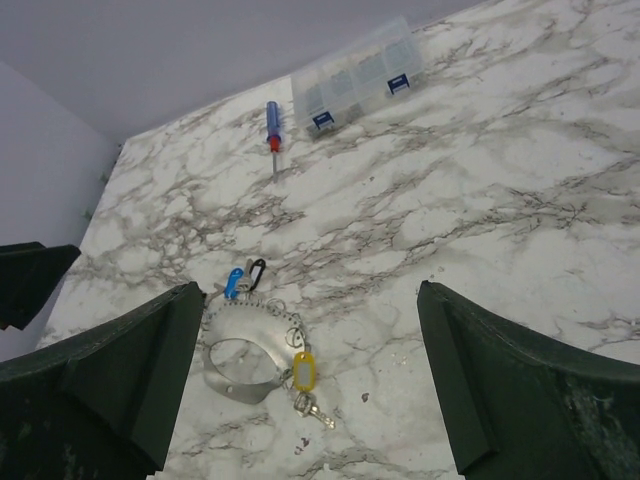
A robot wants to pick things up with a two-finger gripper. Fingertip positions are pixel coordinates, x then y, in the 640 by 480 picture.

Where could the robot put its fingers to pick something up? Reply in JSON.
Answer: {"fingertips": [[262, 136], [290, 124]]}

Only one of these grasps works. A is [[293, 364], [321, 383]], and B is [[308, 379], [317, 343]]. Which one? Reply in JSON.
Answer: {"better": "A", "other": "slips"}

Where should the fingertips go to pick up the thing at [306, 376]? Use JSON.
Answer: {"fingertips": [[285, 361], [333, 381]]}

